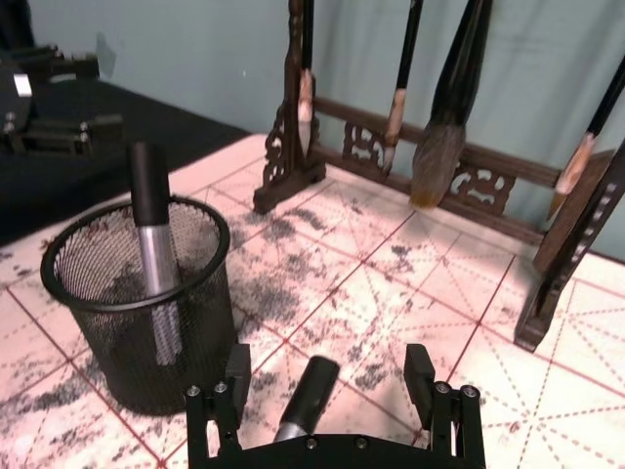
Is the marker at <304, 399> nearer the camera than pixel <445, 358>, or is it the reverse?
the marker at <304, 399>

